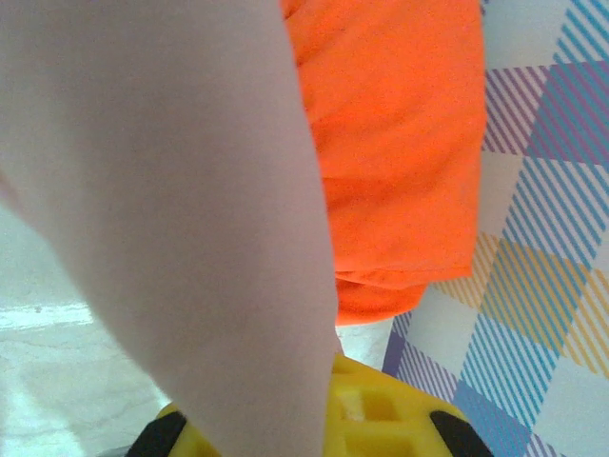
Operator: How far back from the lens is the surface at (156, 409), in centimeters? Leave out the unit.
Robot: 34.4
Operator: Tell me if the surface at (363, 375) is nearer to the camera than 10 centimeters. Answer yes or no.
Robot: Yes.
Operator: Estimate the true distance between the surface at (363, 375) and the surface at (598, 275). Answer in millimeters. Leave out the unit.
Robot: 349
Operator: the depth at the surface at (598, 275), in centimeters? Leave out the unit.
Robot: 32.2
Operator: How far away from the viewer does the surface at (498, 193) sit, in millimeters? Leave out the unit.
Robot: 400
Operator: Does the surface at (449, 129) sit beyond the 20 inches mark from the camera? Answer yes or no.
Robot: No.
